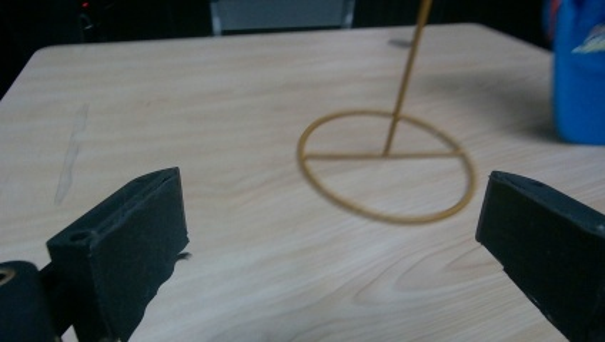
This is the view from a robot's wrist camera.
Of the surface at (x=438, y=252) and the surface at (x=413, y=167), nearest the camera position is the surface at (x=438, y=252).
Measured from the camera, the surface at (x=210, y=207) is 229 mm away.
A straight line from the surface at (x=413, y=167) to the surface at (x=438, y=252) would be 91 mm long.
